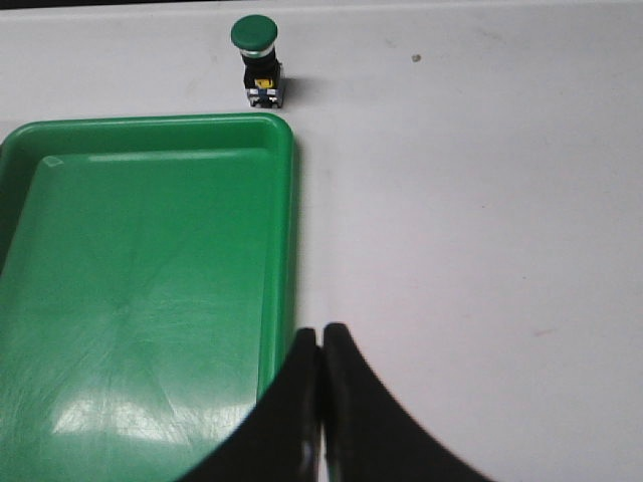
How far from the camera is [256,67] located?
408 mm

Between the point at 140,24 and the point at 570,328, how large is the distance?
0.49 meters

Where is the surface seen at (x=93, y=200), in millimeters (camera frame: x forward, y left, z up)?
(419, 196, 25)

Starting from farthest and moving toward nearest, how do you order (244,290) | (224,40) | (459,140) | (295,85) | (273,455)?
(224,40), (295,85), (459,140), (244,290), (273,455)

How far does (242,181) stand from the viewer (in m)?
0.42

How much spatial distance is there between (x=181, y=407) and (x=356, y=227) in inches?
7.07

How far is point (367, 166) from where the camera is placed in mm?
412

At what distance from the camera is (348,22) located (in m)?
0.49

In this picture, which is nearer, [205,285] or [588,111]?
[205,285]

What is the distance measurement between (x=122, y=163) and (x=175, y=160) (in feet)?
0.16

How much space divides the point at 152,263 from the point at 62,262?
2.86 inches

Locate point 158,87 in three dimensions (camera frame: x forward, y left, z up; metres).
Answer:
(0.471, 0.159, 0.136)

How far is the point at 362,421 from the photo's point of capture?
0.247 feet

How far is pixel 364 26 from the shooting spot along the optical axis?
1.601 feet

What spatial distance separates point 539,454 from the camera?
0.991ft

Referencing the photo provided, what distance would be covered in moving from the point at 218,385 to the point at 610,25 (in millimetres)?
467

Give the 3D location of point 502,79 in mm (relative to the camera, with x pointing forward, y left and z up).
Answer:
(443, -159, 135)

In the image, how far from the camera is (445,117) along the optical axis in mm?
429

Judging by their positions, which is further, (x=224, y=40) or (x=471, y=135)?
(x=224, y=40)

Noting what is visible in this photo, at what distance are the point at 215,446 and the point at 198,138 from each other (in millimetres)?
245

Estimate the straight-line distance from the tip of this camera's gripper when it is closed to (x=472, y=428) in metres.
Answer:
0.23

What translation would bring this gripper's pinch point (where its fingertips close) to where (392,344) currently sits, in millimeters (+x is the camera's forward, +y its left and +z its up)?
(223, -46, -47)

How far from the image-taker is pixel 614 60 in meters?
0.44

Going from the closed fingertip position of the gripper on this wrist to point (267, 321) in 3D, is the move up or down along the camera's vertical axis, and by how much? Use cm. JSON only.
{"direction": "down", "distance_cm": 3.2}

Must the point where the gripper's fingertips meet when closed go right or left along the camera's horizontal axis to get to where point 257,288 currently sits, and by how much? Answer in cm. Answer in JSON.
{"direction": "left", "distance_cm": 5.2}

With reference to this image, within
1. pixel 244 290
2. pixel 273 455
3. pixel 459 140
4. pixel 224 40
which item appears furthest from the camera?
pixel 224 40

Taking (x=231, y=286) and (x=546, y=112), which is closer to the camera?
(x=231, y=286)
